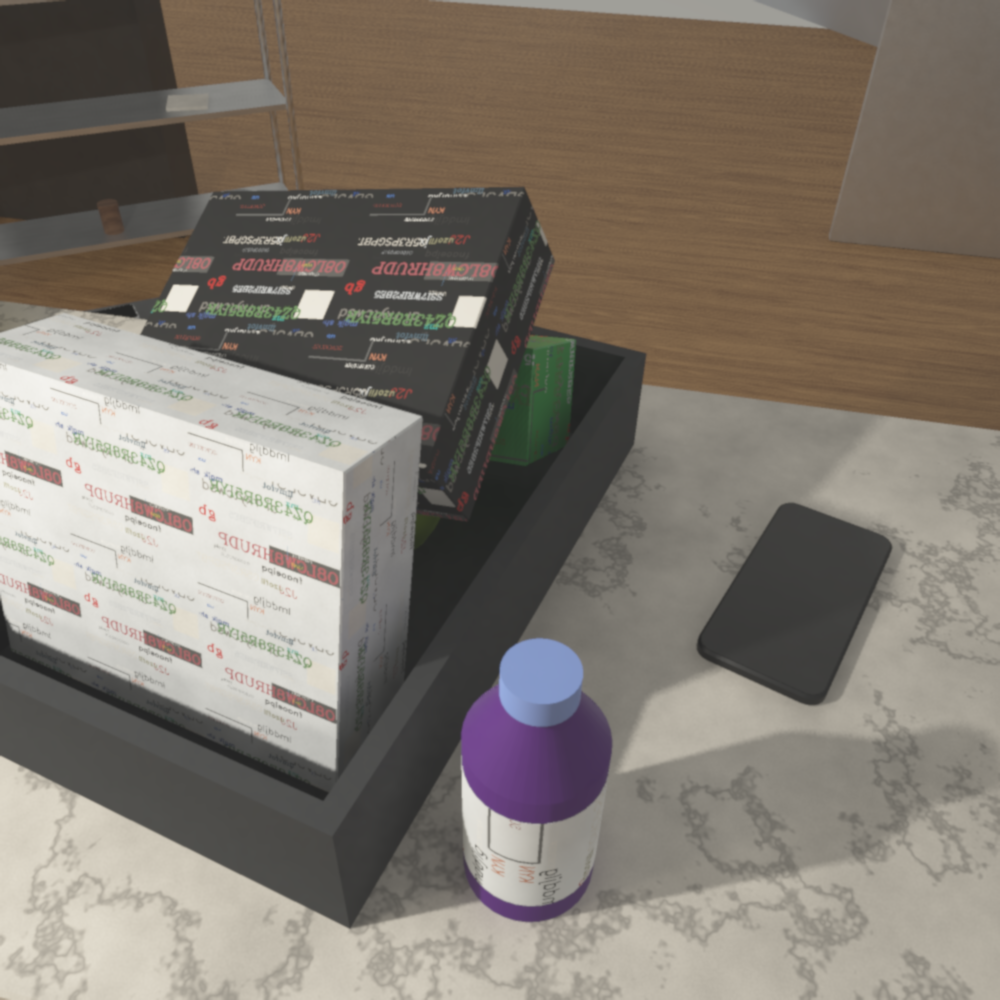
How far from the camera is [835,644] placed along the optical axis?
1.674 feet

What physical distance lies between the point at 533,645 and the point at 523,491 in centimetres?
27.6

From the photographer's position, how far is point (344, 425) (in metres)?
0.379

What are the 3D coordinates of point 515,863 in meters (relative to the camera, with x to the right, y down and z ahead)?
(0.006, 0.144, 0.368)

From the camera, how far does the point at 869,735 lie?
475 mm

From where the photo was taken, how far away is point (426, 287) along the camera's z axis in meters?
0.472

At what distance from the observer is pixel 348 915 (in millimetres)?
389

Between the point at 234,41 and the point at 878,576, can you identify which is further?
the point at 234,41

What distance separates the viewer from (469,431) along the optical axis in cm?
45.8

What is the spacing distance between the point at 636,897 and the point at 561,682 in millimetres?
139

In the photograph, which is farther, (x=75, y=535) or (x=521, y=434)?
(x=521, y=434)

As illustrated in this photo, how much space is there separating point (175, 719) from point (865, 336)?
6.596 feet

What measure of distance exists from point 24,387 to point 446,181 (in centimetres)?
255.3

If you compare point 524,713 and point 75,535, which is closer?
point 524,713

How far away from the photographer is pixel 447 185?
2.762 metres

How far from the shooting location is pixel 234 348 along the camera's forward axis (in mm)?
498

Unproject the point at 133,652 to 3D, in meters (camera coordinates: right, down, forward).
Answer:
(-0.175, 0.073, 0.444)
